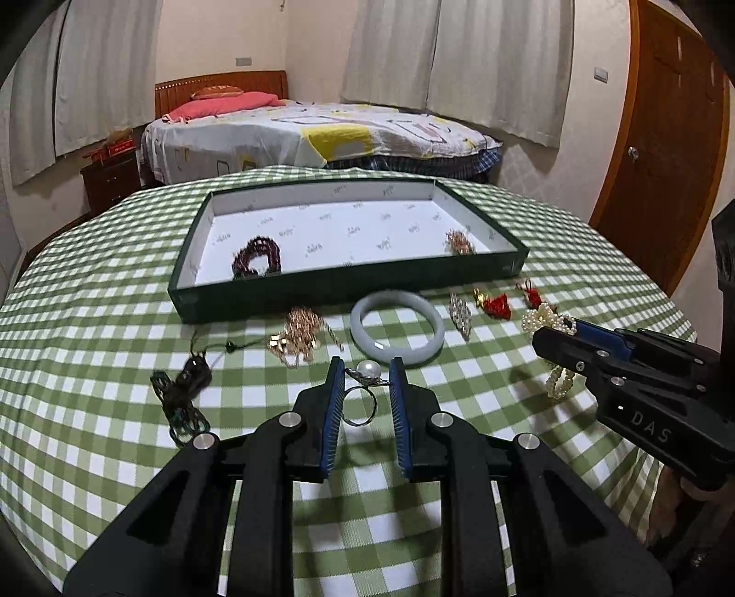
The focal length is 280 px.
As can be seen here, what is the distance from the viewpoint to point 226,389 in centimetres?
15.3

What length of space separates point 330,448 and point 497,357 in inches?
6.41

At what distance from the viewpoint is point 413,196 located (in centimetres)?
41.0

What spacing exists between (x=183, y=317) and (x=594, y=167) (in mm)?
1901

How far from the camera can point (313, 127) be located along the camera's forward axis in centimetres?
58.1

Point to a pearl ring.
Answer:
(364, 384)

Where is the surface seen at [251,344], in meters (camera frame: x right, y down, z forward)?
(-0.081, 0.033, 0.183)

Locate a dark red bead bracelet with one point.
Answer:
(256, 257)

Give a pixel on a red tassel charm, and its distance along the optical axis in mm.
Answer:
[497, 302], 227 mm

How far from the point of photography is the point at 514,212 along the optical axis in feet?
1.497

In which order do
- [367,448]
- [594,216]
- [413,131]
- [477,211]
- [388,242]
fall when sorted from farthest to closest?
[594,216]
[413,131]
[477,211]
[388,242]
[367,448]

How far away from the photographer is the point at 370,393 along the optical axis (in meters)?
0.164

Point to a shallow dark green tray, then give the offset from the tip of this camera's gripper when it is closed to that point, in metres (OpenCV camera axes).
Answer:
(348, 288), offset (-0.014, -0.041, 0.085)

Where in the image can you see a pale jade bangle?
(398, 328)

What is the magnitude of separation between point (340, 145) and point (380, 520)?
70.4 cm

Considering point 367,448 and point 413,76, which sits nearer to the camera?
point 367,448

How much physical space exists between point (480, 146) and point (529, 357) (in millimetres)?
1456

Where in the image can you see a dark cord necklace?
(183, 390)

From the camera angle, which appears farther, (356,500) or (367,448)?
(367,448)

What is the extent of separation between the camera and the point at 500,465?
0.205ft

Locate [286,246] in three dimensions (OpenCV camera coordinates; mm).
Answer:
(-84, -52, 281)

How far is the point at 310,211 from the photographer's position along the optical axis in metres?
0.349

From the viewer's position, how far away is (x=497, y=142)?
1.415 metres
